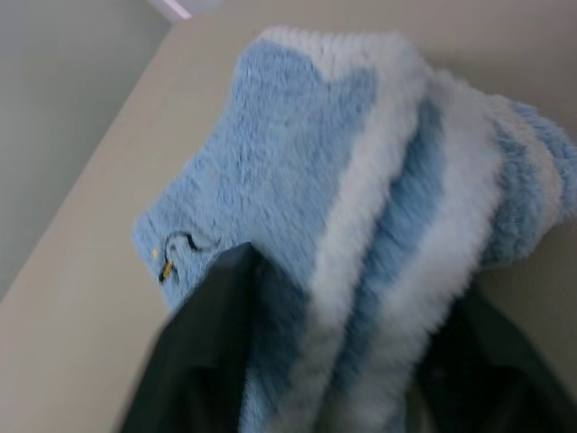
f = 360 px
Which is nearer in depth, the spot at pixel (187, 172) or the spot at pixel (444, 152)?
The spot at pixel (444, 152).
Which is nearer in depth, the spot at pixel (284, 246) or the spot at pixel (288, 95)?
The spot at pixel (284, 246).
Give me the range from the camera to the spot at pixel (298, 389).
About 7.3 centimetres.
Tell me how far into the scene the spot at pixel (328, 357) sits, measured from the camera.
About 7.1 centimetres.
